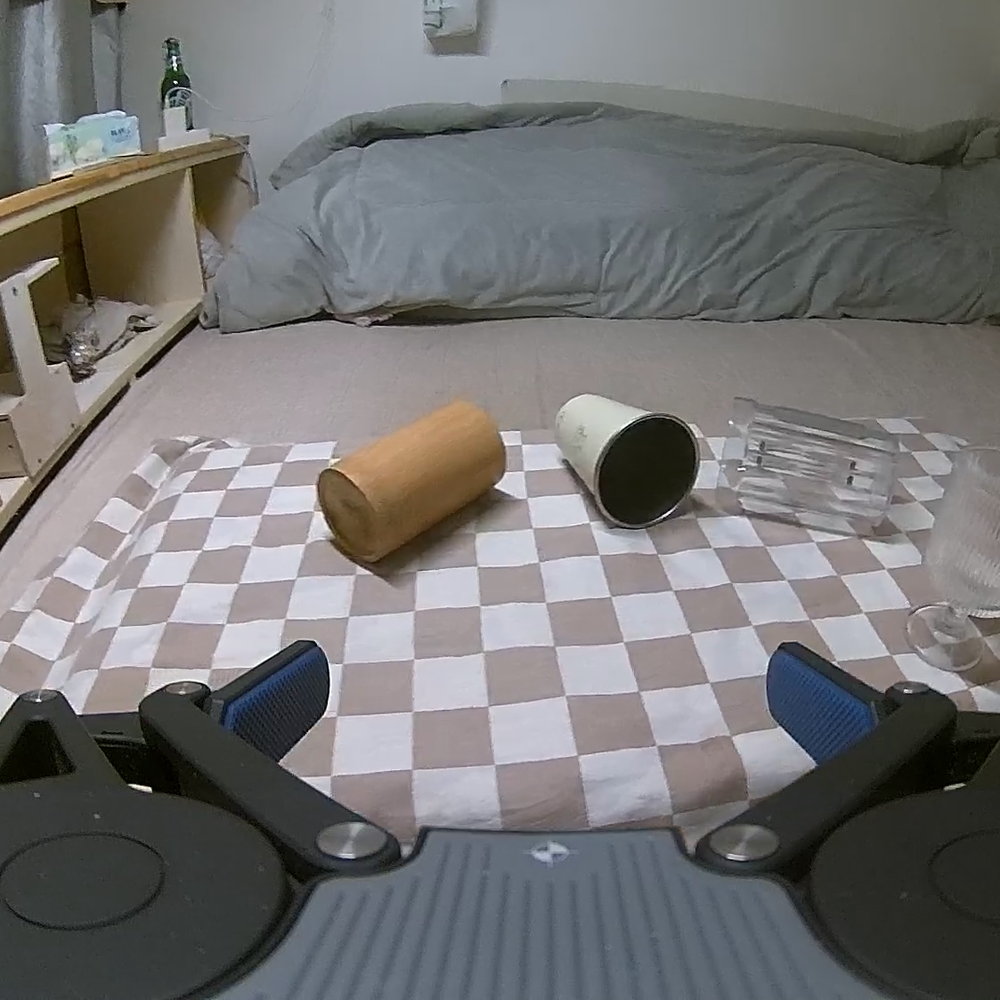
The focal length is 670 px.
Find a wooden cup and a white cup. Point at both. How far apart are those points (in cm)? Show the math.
Wooden cup: pixel (388, 491), depth: about 40.6 cm
White cup: pixel (636, 459), depth: about 46.1 cm
Offset across the image: about 16.2 cm
Depth offset = 46.1 - 40.6 = 5.5 cm
Straight-line distance = sqrt(offset across the image^2 + depth offset^2) = sqrt(16.2^2 + 5.5^2) = 17.1 cm
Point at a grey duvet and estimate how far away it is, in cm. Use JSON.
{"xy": [591, 210], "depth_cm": 108.5}
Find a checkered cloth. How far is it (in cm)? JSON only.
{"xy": [537, 664], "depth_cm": 35.9}
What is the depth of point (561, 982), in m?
0.04
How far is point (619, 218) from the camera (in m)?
1.08
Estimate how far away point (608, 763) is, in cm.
30.3
